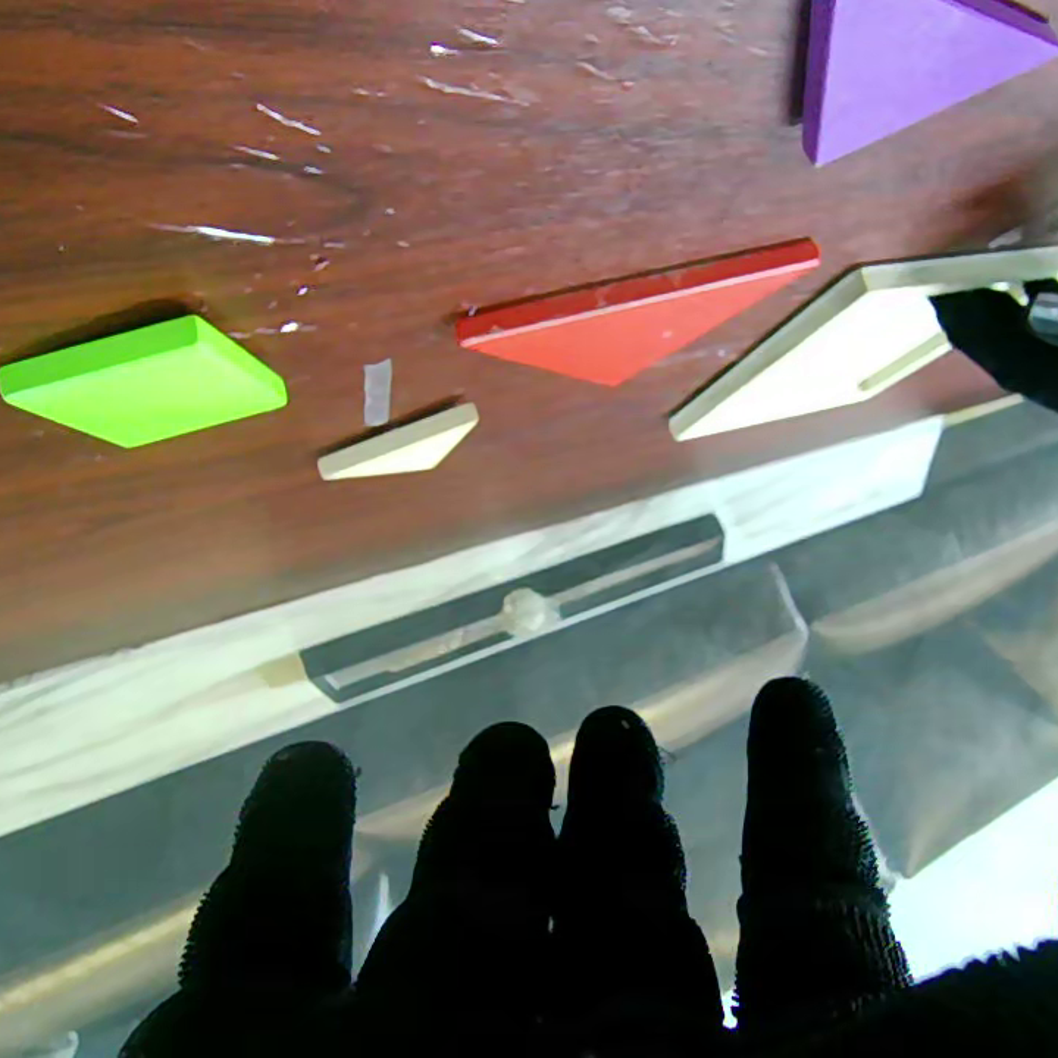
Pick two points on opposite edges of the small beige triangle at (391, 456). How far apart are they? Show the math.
Actual size: about 6.5 cm
Endpoints: (328, 480), (477, 424)
Size in pixels = sqrt((477 - 328)^2 + (480 - 424)^2) = 159 px
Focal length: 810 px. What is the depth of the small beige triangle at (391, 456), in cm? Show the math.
Distance = focal length * actual size / size in pixels = 810 * 6.5 / 159 = 33.1 cm
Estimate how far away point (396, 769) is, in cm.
61.3
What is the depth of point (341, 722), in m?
0.607
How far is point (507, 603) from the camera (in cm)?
67.2
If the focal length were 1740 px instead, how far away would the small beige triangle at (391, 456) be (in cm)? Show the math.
Distance = focal length * actual size / size in pixels = 1740 * 6.5 / 159 = 71.1 cm
